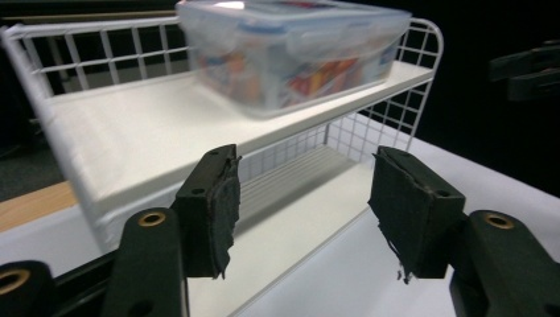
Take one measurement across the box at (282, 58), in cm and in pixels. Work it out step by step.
Actual size ~ 19.2 cm
Edge pixels: (189, 58), (394, 58)
Size in pixels = 394 - 189 = 205 px
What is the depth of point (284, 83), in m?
0.205
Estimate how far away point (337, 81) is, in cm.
24.2
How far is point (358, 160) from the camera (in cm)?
54.4
